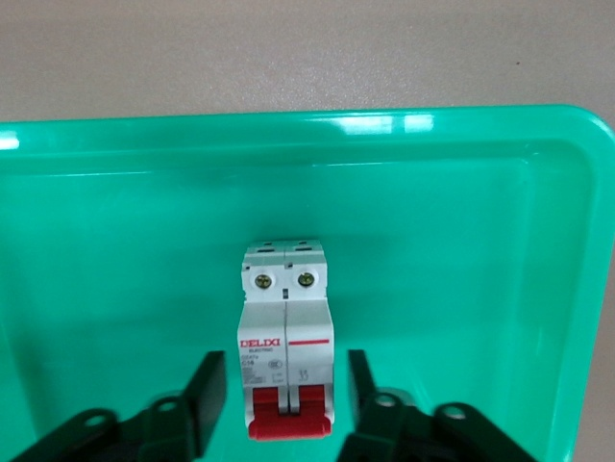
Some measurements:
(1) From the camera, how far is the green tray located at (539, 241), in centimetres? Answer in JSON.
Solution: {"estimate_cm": 19.0}
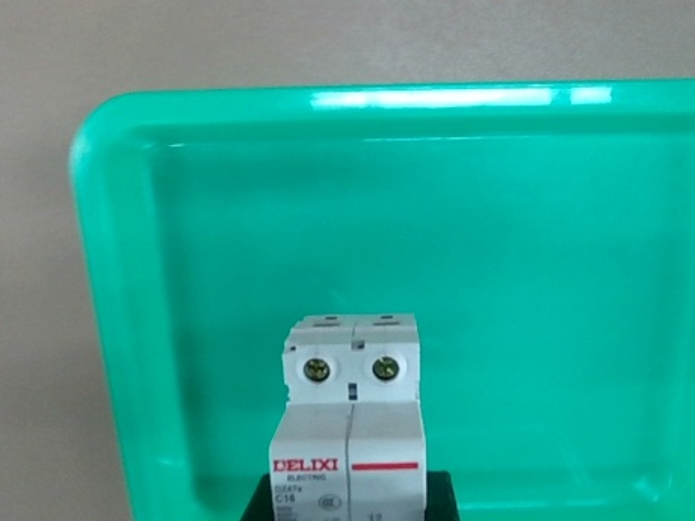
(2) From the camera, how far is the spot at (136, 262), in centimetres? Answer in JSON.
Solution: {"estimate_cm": 30.2}
